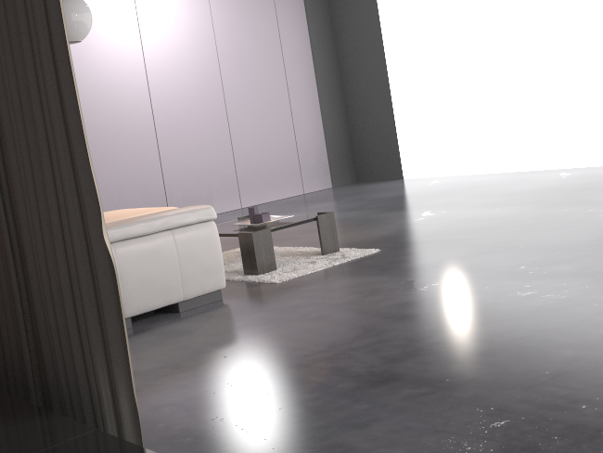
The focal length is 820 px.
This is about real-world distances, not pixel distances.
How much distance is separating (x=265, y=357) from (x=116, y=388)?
130cm

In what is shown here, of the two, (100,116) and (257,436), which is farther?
(100,116)

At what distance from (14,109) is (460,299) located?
2.25 meters

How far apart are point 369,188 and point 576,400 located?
7.55 m

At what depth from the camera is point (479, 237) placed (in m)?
5.33

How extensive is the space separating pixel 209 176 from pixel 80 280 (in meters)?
7.51

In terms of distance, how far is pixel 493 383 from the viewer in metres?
2.63

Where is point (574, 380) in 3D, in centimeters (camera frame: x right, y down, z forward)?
(83, 47, 255)

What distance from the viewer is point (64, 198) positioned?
2.11m

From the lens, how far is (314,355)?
3.26 m

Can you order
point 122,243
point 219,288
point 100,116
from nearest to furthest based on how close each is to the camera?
point 122,243
point 219,288
point 100,116

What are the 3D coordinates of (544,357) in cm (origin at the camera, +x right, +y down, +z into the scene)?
(81, 44, 280)

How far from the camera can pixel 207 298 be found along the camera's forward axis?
4567mm

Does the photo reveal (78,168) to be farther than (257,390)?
No

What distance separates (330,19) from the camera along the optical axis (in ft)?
35.6

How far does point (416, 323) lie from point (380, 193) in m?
5.69

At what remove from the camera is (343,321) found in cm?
371

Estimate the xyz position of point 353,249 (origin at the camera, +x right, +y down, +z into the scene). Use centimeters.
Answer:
(35, 15, 555)

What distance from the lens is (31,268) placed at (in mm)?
2399

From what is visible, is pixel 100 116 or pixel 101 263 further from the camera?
pixel 100 116

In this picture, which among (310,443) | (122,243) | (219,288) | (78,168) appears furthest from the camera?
(219,288)

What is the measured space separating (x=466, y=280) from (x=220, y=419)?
71.5 inches

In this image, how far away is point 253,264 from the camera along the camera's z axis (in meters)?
5.14
